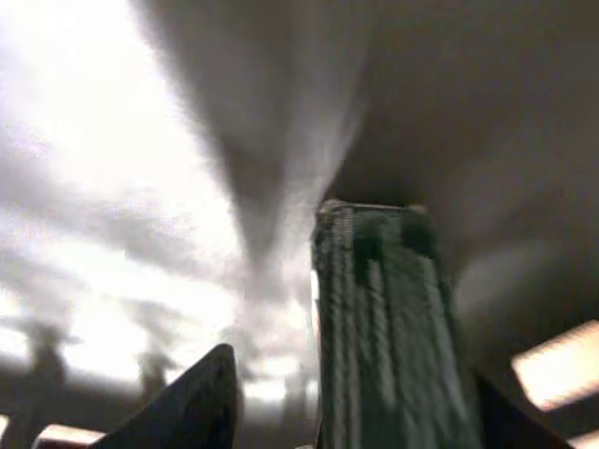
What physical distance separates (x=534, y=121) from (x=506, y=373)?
0.236 feet

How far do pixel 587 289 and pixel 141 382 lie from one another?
147 mm

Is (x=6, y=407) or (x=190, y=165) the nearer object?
(x=190, y=165)

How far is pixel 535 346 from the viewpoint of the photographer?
0.106 meters

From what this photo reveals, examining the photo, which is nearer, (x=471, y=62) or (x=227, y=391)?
(x=471, y=62)

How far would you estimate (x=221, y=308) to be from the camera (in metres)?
0.122

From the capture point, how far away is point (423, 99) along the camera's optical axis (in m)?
0.073

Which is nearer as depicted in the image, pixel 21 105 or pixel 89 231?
pixel 21 105

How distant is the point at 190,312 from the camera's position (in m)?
0.124

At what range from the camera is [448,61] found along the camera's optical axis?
68mm

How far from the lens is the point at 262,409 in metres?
0.162

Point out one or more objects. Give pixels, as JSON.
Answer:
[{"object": "dark green ribbed packet", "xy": [387, 326]}]

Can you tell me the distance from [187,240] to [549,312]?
9.9 cm

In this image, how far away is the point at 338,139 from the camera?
0.262 feet

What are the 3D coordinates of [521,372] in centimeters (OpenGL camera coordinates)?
(6.1, -4.0, -10.6)

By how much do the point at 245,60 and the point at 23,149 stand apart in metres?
0.049

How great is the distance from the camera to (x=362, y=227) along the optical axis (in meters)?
0.077

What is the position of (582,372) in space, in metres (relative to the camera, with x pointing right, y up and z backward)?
(0.070, -0.037, -0.094)
